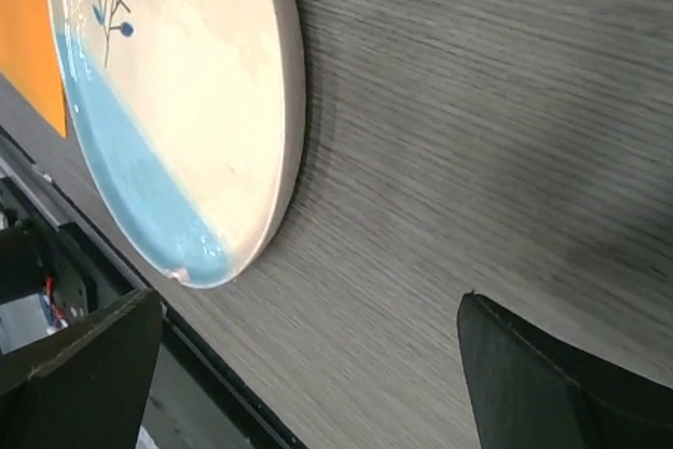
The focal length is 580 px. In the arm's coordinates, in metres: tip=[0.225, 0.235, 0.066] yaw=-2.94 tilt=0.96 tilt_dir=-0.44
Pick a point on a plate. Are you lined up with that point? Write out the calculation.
Plate: pixel (173, 3)
Spot straight below the gripper: (435, 254)
Error right in the image ≈ -0.134 m
Error up in the image ≈ 0.075 m
Image right, in the arm's axes = (cos(yaw), sin(yaw)) = (cos(-2.94), sin(-2.94)) = (-0.980, -0.200)
Image up, in the arm's axes = (-sin(yaw), cos(yaw)) = (0.200, -0.980)
Move = error right · image right + error up · image up = -0.134 · (-0.980, -0.200) + 0.075 · (0.200, -0.980) = (0.146, -0.047) m
New position = tip + move = (0.225, 0.235) + (0.146, -0.047) = (0.371, 0.188) m
Distance to move = √(0.146² + (-0.047)²) = 0.153 m
Lined up (within 0.02 m)? 0.153 ≥ 0.02, so no
